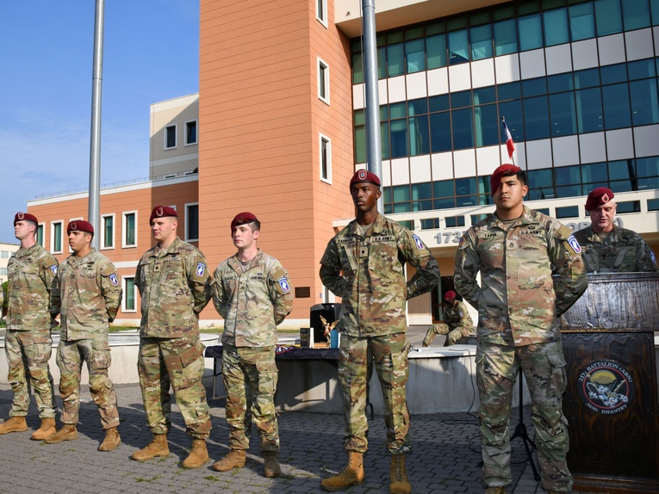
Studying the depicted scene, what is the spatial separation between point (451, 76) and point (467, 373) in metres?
24.1

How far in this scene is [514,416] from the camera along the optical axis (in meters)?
6.95

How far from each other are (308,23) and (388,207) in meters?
9.98

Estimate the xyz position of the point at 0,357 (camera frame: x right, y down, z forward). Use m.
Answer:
(-6.69, 2.25, 11.08)

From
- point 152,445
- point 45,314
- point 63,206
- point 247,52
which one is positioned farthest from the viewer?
point 63,206

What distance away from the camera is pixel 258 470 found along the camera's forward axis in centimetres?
490

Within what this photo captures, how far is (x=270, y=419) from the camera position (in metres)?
4.80

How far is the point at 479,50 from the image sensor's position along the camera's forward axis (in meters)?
28.7

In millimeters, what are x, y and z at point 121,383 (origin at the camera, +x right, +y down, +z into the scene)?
(-4006, 2624, 10618)

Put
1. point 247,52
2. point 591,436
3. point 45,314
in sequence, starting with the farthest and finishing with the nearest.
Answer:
point 247,52, point 45,314, point 591,436

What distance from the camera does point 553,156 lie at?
89.1 ft

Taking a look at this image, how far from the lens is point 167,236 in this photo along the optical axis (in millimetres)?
5651

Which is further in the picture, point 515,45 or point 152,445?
point 515,45

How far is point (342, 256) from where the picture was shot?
15.6 feet

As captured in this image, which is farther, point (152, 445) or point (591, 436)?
point (152, 445)

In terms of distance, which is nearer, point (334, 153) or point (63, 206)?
point (334, 153)

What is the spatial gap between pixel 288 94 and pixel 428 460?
22527 millimetres

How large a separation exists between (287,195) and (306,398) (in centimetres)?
1838

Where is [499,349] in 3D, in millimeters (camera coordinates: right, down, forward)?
(1168, 714, 4009)

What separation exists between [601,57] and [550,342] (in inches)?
1051

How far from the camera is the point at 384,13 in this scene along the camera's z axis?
28701mm

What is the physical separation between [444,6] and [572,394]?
2743 cm

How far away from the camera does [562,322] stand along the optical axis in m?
4.39
